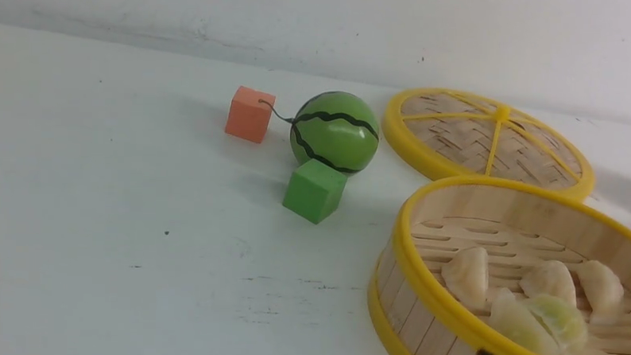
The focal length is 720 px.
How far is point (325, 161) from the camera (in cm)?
61.0
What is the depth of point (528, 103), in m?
0.898
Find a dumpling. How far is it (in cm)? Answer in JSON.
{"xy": [601, 283], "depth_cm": 51.8}
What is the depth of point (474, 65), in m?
0.859
